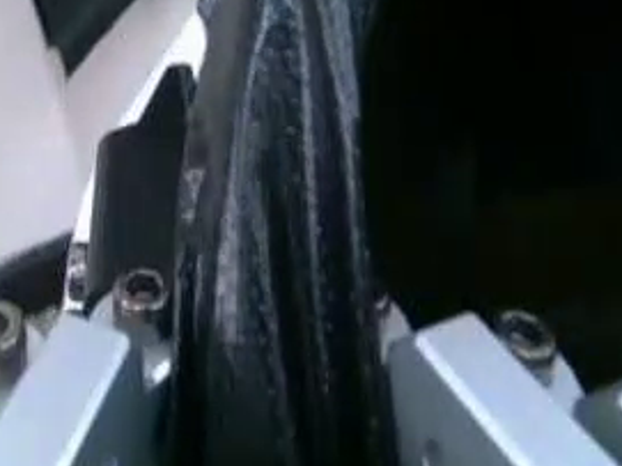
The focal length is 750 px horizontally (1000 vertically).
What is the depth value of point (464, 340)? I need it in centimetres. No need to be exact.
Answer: 9 centimetres.
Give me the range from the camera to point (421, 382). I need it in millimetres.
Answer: 90 millimetres.
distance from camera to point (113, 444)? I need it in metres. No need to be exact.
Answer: 0.08 metres.
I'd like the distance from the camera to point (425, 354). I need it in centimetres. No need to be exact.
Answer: 9 centimetres.
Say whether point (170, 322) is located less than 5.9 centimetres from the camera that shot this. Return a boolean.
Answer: False
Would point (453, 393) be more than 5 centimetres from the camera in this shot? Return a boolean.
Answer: True
